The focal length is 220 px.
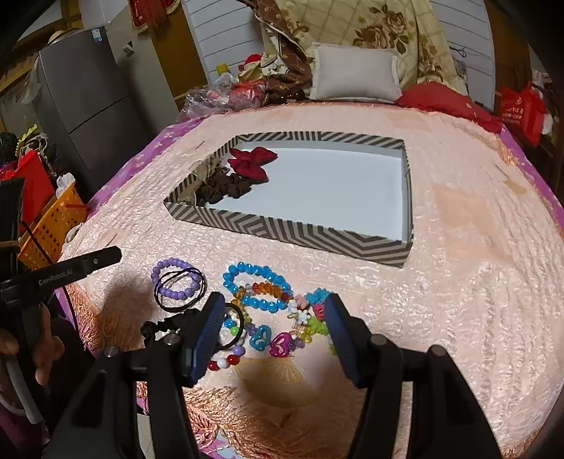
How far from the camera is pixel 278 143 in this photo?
1.274 ft

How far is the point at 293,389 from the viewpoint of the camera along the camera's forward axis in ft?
0.449

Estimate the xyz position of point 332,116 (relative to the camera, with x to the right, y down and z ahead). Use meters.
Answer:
(0.162, -0.333, 0.491)

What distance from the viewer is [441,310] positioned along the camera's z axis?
142mm

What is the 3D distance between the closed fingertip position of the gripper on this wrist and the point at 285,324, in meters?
0.060

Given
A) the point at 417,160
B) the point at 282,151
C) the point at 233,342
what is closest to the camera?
the point at 233,342

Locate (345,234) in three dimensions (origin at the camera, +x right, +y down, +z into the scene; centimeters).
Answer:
(6.4, -0.6, 18.1)

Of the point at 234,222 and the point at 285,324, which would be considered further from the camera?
the point at 234,222

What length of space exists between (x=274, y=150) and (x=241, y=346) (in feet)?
1.150

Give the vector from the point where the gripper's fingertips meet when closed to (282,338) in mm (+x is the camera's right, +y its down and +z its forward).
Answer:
(7, 44, 39)

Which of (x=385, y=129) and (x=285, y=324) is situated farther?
(x=385, y=129)

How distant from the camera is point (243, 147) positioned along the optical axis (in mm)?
428

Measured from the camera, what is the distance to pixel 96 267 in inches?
6.27

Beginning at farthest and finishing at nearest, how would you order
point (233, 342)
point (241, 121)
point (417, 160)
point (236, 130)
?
point (241, 121) > point (236, 130) > point (417, 160) > point (233, 342)

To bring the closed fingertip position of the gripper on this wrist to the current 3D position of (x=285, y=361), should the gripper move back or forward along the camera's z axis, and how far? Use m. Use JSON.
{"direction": "forward", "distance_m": 0.025}

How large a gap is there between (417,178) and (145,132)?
167.1 centimetres

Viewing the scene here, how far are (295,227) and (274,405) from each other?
0.159 m

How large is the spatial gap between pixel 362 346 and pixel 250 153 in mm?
364

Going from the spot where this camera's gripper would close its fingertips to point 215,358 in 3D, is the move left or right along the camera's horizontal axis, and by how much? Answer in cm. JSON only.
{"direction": "left", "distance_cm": 5.1}

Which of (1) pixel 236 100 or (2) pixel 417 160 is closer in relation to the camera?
(2) pixel 417 160

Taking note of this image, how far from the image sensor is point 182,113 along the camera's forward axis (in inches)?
37.29

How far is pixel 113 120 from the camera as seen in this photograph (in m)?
0.956

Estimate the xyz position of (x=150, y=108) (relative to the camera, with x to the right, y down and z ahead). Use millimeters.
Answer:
(-997, -1088, 1318)

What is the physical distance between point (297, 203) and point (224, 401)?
0.778 ft

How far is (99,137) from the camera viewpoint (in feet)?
2.971

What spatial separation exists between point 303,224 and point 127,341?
0.237 metres

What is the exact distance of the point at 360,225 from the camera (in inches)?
8.96
